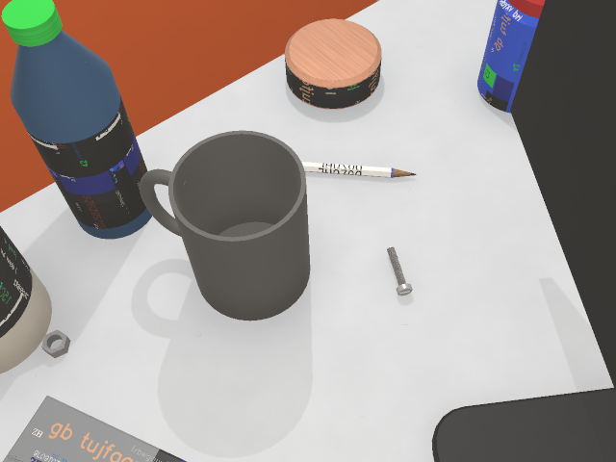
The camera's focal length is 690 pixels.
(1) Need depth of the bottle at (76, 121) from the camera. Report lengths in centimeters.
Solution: 42.9 centimetres
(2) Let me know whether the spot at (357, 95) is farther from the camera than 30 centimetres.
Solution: Yep
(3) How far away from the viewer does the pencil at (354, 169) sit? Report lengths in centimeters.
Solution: 55.9 centimetres
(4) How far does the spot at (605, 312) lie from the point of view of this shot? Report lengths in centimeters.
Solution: 35.4 centimetres
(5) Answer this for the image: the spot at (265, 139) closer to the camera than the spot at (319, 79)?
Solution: Yep
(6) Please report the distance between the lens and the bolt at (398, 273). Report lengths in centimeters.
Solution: 50.6 centimetres
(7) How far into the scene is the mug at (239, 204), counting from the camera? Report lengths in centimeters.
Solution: 51.7 centimetres
